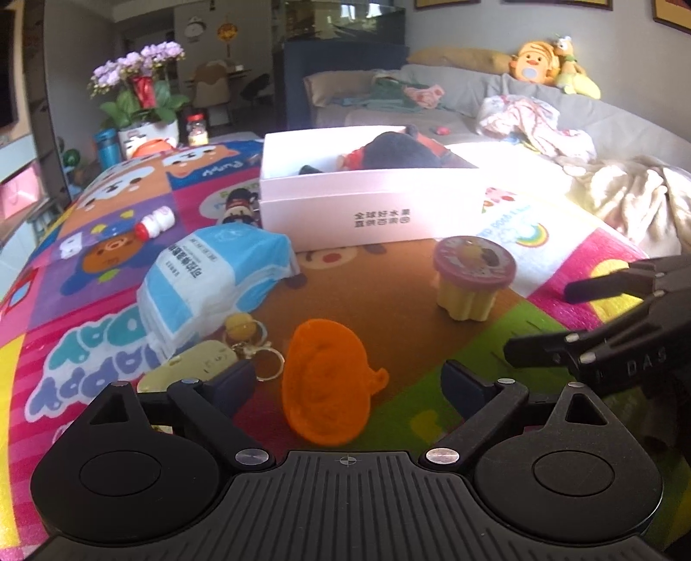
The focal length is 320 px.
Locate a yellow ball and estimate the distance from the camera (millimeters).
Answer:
[242,328], 184 millimeters

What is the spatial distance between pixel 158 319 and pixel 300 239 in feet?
0.436

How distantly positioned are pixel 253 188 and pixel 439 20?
2.203 m

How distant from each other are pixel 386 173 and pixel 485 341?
0.477 ft

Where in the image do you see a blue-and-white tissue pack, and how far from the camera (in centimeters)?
(212,281), 17.6 centimeters

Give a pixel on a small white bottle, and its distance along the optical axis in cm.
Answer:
[156,225], 29.4 cm

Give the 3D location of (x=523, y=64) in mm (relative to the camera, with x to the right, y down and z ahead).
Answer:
(862, -1075, 1119)

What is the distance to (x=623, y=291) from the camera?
0.556 feet

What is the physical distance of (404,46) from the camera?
1922mm

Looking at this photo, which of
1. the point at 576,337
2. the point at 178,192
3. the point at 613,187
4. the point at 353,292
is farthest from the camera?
the point at 613,187

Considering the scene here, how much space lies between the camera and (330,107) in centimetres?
168.4

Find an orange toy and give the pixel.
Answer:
(326,382)

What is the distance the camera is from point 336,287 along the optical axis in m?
0.235

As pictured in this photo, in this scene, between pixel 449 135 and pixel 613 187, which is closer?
pixel 613 187

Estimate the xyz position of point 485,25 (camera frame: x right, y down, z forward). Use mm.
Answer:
(819, -1532, 1309)

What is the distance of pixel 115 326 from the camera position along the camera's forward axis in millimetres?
198

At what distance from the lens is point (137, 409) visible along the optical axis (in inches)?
2.72

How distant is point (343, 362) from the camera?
0.143m

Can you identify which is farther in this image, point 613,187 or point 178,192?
point 613,187

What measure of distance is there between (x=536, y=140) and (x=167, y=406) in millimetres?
1218

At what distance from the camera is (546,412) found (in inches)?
2.92
